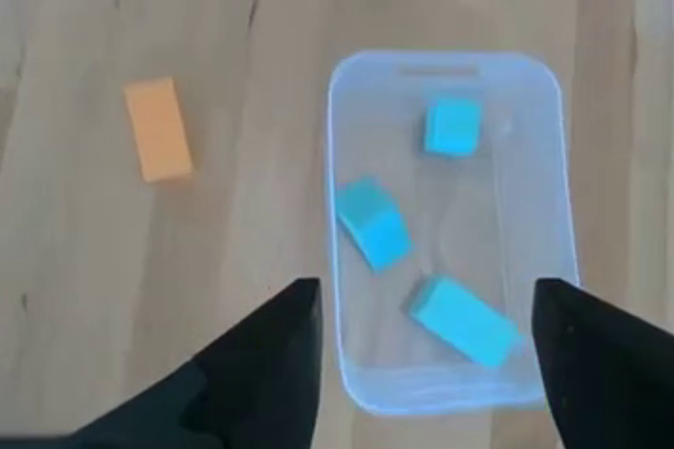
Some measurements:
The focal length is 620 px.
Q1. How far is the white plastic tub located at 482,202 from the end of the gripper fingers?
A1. 33.4cm

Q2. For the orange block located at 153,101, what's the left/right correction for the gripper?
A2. 14.3cm left

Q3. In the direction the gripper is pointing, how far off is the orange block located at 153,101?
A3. 29.4cm

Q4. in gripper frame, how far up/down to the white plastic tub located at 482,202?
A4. 9.8cm down

